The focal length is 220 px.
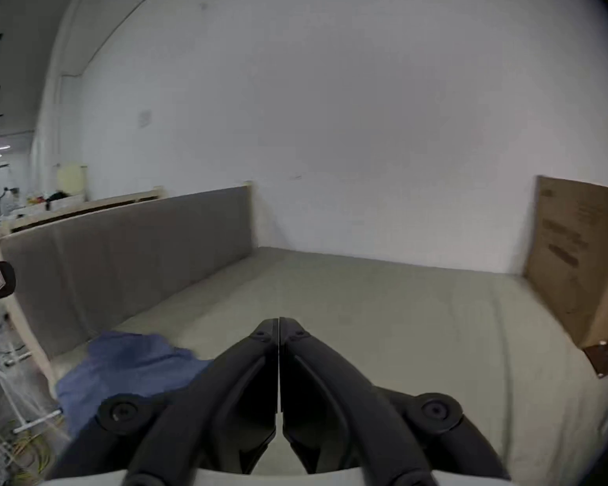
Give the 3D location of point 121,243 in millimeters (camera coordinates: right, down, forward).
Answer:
(-524, 10, 496)

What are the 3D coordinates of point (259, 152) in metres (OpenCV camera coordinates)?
(-0.242, -0.502, 1.149)

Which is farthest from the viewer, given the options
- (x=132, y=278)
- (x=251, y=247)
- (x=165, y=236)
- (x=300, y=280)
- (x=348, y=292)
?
(x=251, y=247)

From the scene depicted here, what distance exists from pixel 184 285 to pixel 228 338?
325 millimetres

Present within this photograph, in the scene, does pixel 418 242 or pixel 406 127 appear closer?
pixel 406 127

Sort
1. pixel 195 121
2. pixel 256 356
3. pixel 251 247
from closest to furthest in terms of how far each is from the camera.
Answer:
1. pixel 256 356
2. pixel 251 247
3. pixel 195 121

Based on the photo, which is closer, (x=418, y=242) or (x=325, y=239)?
(x=418, y=242)

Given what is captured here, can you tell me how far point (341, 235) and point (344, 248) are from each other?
67mm

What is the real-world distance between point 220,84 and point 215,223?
3.146 feet

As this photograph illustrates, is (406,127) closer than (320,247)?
Yes

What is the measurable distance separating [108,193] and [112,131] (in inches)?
30.38

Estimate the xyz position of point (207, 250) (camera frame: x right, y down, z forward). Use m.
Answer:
(-0.380, 0.032, 0.827)

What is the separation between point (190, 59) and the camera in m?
1.101

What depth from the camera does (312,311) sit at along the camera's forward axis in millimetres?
670

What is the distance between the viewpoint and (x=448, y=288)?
75.0 cm

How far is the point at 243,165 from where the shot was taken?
121.4cm

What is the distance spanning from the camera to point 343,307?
2.243ft

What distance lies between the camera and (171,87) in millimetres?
1228

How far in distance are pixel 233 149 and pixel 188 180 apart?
0.482 m

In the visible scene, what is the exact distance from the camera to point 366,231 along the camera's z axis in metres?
1.058

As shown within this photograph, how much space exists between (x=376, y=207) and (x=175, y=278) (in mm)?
901

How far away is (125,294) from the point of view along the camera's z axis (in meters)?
0.516

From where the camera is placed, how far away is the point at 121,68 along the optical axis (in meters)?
1.397
